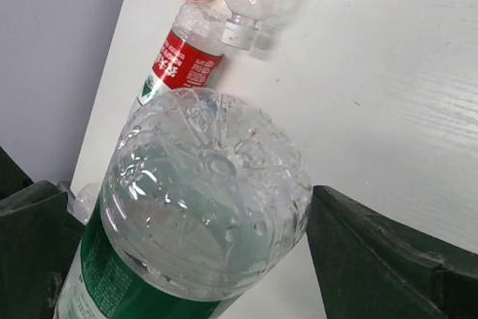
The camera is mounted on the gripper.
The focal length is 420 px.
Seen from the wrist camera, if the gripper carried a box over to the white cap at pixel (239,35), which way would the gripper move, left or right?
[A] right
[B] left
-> [A] right
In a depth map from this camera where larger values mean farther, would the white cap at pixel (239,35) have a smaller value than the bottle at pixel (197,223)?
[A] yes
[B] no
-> [B] no
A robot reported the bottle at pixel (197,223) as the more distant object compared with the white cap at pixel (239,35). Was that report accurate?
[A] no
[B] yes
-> [A] no
